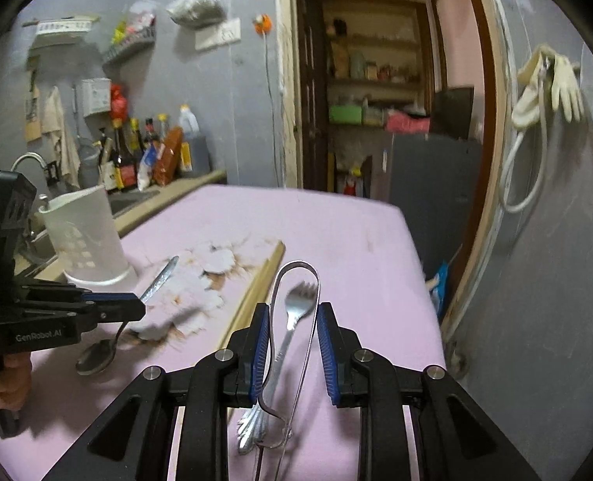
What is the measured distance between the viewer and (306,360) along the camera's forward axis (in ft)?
0.543

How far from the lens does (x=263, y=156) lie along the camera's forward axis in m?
0.741

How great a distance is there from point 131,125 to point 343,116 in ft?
4.682

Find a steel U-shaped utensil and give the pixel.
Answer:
[298,264]

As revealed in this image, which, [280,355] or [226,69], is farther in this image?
[226,69]

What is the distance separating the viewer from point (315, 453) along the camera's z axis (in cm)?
10.1

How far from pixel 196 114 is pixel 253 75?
247mm

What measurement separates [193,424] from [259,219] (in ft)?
1.194

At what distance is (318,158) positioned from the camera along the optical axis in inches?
55.53

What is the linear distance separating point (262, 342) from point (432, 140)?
112.3cm

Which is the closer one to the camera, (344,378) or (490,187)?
(344,378)

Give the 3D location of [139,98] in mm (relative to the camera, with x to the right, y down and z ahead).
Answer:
(-647, -601, 709)

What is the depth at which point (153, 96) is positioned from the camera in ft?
2.286

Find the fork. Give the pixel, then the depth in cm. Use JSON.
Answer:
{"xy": [302, 296], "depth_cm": 22.3}

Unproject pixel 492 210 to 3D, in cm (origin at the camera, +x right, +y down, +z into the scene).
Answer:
(66.8, -10.9, 61.2)

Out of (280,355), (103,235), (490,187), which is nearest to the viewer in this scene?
(280,355)

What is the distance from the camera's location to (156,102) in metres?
0.708

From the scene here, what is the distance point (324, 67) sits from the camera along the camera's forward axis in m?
1.305

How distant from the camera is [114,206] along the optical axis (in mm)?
632
